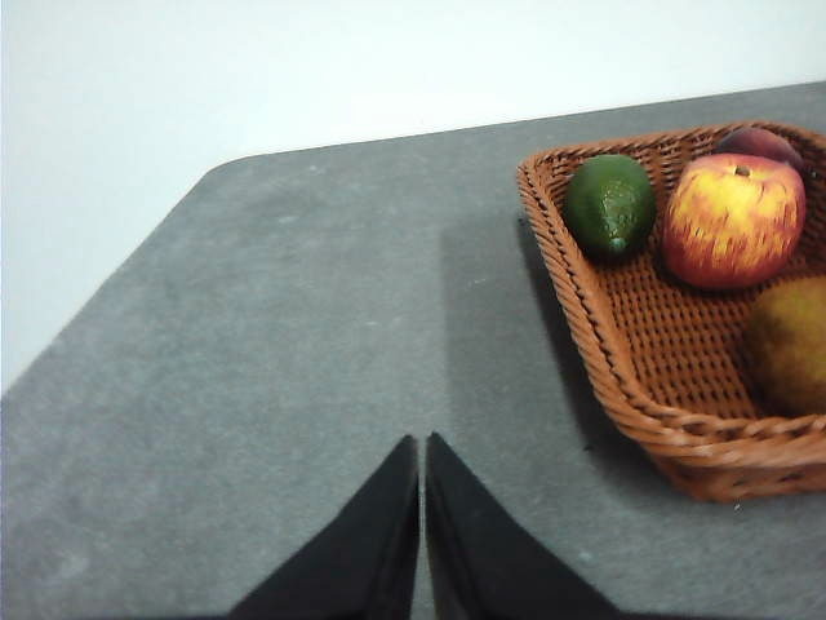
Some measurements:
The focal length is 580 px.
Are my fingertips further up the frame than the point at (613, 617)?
Yes.

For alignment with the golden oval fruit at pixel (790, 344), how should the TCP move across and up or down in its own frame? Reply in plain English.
The alignment correction needed for the golden oval fruit at pixel (790, 344) in the gripper's own frame is 14.7 cm to the right and 2.4 cm down.

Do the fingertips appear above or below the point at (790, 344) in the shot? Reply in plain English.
In the shot, the fingertips are below the point at (790, 344).

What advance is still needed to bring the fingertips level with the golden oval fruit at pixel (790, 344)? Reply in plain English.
Counting only the direction the gripper points, the golden oval fruit at pixel (790, 344) is ahead of the jaw tips by 11.2 cm.

